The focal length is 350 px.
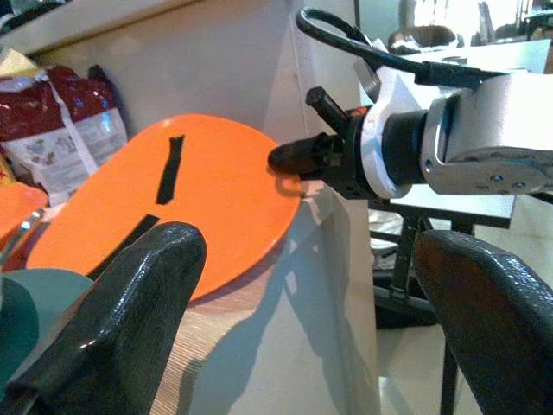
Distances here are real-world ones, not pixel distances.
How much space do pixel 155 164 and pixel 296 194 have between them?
179 millimetres

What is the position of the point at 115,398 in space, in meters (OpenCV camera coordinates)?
(-0.029, 0.033, 0.061)

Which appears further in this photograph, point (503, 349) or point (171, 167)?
point (171, 167)

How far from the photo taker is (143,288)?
0.220 feet

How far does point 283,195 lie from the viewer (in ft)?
0.943

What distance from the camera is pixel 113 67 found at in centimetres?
53.3

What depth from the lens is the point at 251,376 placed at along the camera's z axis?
14.06 inches

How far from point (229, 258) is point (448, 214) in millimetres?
321

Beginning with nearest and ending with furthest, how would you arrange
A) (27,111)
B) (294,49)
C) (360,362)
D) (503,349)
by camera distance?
(503,349) → (294,49) → (27,111) → (360,362)

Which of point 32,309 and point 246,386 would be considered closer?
point 32,309

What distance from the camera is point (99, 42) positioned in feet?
1.714

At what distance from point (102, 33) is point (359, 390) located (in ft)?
2.352

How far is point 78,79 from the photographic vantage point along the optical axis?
0.515 m

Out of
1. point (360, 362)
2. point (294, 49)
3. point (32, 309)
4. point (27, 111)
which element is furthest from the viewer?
point (360, 362)

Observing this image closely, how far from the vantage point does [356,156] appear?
22.6 centimetres

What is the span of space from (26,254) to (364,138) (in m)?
0.328

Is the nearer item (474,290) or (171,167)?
(474,290)

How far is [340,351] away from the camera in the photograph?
1.755 ft

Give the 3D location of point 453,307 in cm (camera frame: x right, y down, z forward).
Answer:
(4.0, 2.4, 8.3)

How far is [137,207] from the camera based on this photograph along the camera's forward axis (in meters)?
0.348

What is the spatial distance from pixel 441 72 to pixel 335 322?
0.398 m

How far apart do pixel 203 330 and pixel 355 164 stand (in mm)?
137

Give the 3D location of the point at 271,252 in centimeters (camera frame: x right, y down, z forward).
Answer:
(-0.7, 3.5, 26.5)
